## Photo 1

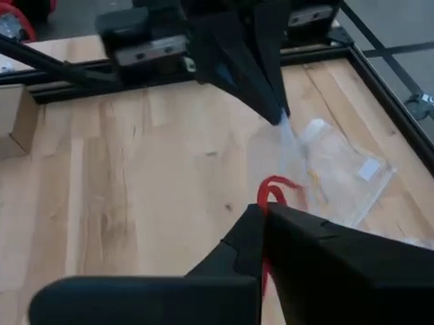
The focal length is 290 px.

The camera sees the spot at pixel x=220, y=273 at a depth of 0.060 meters.
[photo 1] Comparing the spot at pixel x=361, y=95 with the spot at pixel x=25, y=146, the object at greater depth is the spot at pixel x=361, y=95.
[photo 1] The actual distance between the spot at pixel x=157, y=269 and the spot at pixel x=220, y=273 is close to 0.334 meters.
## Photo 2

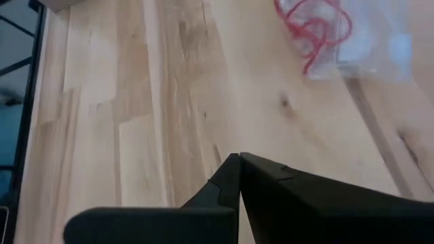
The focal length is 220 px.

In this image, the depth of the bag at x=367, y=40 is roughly 0.184 meters.
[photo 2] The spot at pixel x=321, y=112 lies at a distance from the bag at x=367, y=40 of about 0.074 meters.
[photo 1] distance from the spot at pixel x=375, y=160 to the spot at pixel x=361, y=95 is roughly 0.150 meters
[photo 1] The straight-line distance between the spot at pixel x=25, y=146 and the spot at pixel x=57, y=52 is 0.249 meters.
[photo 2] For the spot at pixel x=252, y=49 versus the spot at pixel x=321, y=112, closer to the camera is the spot at pixel x=321, y=112.
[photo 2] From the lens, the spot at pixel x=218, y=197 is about 0.064 meters away.
